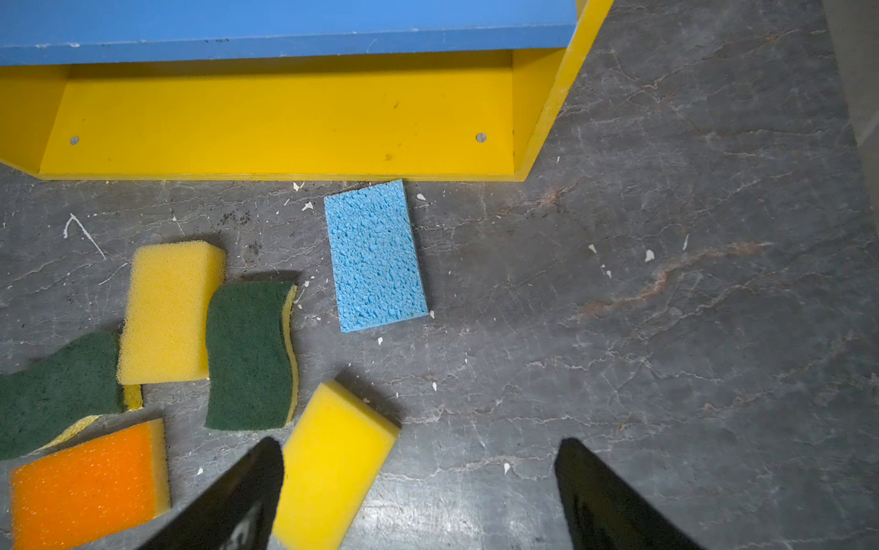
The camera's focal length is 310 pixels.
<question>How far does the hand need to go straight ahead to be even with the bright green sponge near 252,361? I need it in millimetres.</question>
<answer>It's 134mm.</answer>
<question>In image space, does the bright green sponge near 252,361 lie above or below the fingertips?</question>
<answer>The bright green sponge near 252,361 appears above the fingertips in the image.</answer>
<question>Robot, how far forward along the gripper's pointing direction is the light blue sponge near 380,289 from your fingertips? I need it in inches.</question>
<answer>Close to 6.9in.</answer>
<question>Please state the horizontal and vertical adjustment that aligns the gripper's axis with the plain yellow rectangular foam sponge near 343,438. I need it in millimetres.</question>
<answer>Shift 55mm to the left and 116mm down.</answer>
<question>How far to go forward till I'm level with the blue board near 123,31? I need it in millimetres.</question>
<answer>Approx. 153mm.</answer>
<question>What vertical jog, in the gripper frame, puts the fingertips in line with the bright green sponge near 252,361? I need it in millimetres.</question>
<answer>The gripper should go 84mm down.</answer>
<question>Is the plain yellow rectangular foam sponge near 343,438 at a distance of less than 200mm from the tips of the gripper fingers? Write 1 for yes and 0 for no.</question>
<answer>1</answer>
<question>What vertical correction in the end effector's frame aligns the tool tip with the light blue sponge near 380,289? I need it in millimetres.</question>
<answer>You'd move 44mm down.</answer>
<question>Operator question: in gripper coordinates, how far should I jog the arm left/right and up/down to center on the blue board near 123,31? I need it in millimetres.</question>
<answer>You'd move 164mm to the left and 125mm up.</answer>
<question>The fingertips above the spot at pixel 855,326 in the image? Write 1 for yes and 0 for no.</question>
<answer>0.</answer>
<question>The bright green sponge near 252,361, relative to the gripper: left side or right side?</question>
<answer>That's left.</answer>
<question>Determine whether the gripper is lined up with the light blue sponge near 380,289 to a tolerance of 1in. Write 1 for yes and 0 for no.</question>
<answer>0</answer>
